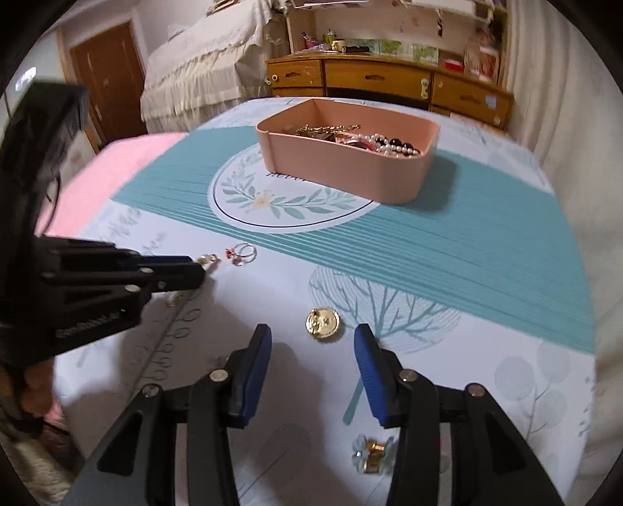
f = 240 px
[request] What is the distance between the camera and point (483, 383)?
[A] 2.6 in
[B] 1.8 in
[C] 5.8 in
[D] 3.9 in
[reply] D
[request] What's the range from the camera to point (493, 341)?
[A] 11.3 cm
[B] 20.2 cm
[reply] A
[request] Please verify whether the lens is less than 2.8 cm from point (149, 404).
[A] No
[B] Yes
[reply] A
